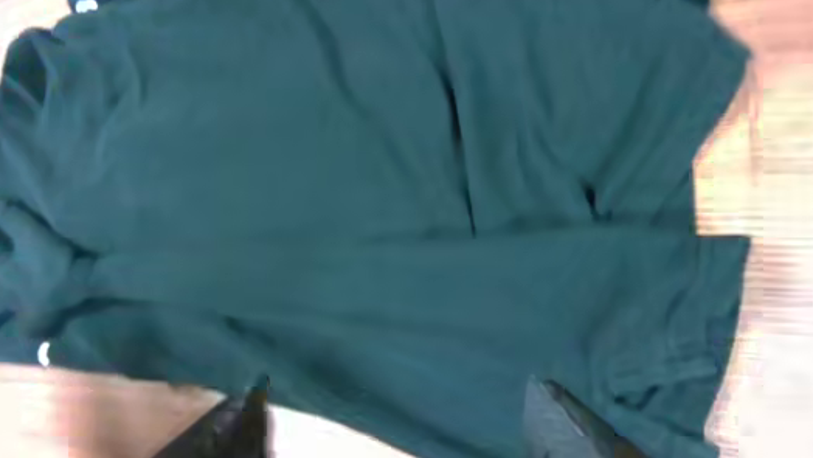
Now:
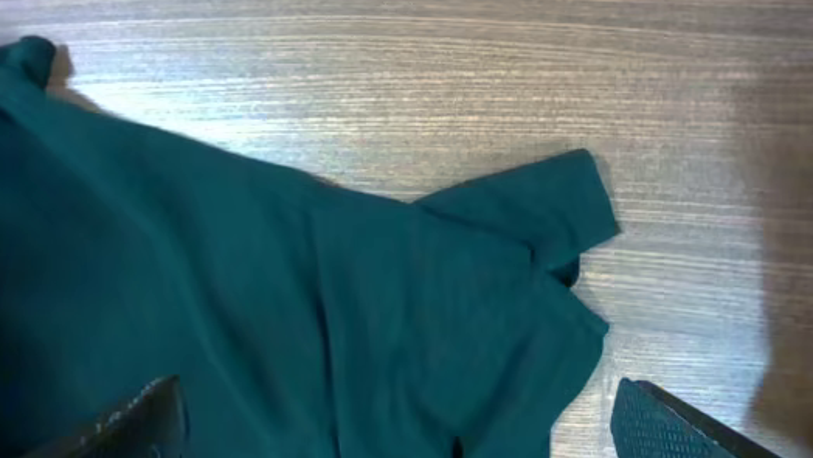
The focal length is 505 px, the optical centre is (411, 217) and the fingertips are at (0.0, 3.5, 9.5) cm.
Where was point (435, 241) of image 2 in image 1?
out of view
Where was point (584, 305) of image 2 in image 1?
[719, 27]
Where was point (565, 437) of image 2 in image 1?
[708, 171]
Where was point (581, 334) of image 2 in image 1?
[717, 54]
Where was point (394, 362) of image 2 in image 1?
[520, 115]
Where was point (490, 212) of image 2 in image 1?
out of view
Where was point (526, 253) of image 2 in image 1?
out of view
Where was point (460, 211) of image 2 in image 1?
out of view
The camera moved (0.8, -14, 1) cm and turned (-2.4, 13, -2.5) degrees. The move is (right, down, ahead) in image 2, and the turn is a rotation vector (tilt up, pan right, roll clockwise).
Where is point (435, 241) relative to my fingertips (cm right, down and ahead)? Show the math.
Match in image 1: out of view, so can't triangulate
Depth by eye ~ 26.5 cm
Right of the camera = (x - centre x) * depth / focal length = (435 - 411) * 26.5 / 505 = 1.3 cm
Down from the camera = (y - centre y) * depth / focal length = (241 - 217) * 26.5 / 505 = 1.3 cm
Offset = (right, down, depth) - fingertips = (1.3, 1.3, 26.5) - (0.0, 3.5, 9.5) = (1.3, -2.2, 17.0) cm
Between the fingers? no
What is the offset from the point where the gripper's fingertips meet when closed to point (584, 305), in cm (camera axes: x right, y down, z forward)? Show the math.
Match in image 1: (719, 27)
Lens distortion: small
Corrected for the turn = (719, 27) rotated by (2.4, -13, 2.5) degrees = (589, 34)
Parallax in y = 34 - 305 = -271 px
Pixels from centre = 34 - 217 = -183 px
Depth = (focal length * move down - pixels from centre * move ahead) / parallax = (505 * (-14) - (-183) * 1) / (-271) = (-7070 - (-183)) / (-271) = -6887 / (-271) = 25.4 cm
Right of the camera = (x - centre x) * depth / focal length = (584 - 411) * 25.4 / 505 = 8.7 cm
Down from the camera = (y - centre y) * depth / focal length = (305 - 217) * 25.4 / 505 = 4.4 cm
Offset = (right, down, depth) - fingertips = (8.7, 4.4, 25.4) - (0.0, 3.5, 9.5) = (8.7, 0.9, 15.9) cm
Between the fingers? no
